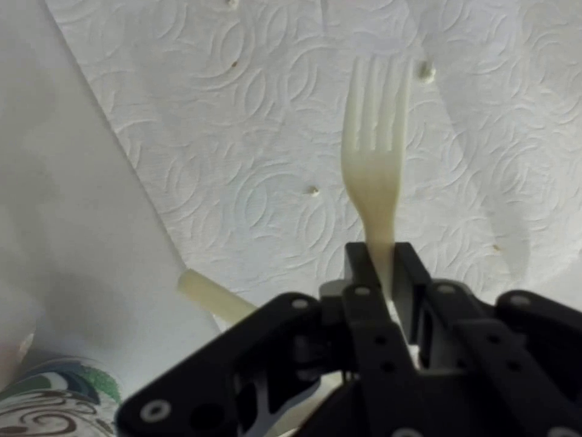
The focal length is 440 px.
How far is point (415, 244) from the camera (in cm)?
27.1
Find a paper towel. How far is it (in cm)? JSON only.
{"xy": [544, 152], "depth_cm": 29.1}
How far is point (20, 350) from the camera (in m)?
0.22
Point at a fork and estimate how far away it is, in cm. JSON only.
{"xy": [371, 135], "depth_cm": 17.1}
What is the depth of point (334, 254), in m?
0.26
